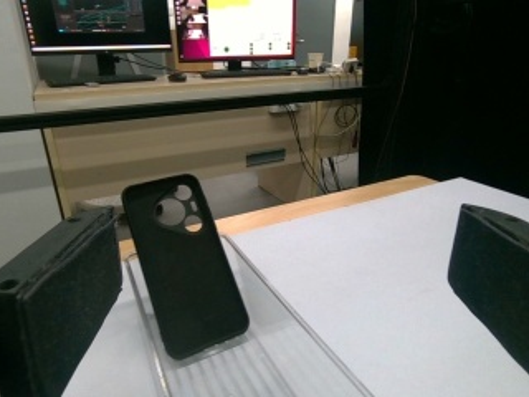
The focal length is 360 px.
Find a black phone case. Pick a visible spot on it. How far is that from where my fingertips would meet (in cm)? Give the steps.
Where the fingertips would meet: pixel (276, 221), depth ≈ 11.4 cm
Black phone case: pixel (202, 316), depth ≈ 32.1 cm
Forward = object depth − fingertip depth = 32.1 − 11.4 = 20.7 cm
Right of the fingertips ≈ -4.8 cm
Down from the fingertips ≈ 9.9 cm
Straight-line distance = √(forward² + right² + down²) = √(20.7² + (-4.8)² + 9.9²) = 23.4 cm
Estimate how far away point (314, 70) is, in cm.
189.6
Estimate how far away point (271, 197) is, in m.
2.236
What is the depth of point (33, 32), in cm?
148.9
